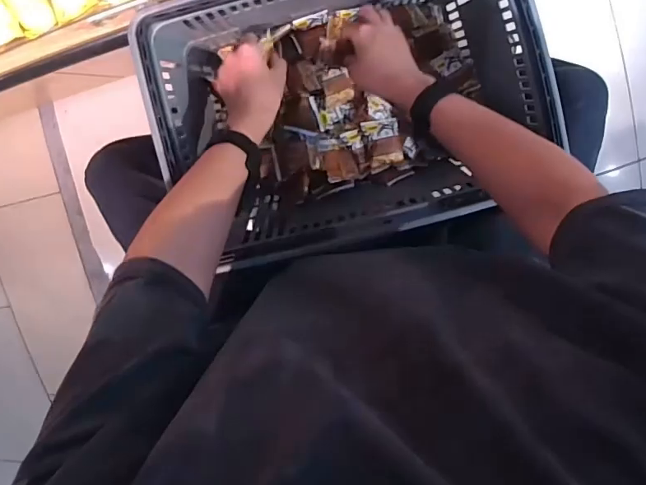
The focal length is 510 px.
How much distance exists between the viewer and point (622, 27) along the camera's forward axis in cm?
106.0

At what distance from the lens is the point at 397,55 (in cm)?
54.8

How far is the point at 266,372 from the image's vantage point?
291 millimetres

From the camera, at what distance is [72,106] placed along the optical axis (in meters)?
1.09

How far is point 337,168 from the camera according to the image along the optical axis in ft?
2.29

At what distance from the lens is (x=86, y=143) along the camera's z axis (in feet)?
3.66

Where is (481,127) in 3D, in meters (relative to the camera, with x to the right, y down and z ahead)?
(0.154, -0.105, 0.464)

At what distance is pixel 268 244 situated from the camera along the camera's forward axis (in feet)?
2.01

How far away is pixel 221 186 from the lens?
480 millimetres

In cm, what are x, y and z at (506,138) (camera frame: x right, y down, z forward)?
(17.2, -9.1, 44.4)

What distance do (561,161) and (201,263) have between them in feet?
1.06

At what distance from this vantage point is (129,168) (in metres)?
0.65

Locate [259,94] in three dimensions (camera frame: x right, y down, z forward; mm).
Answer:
(-74, -174, 577)
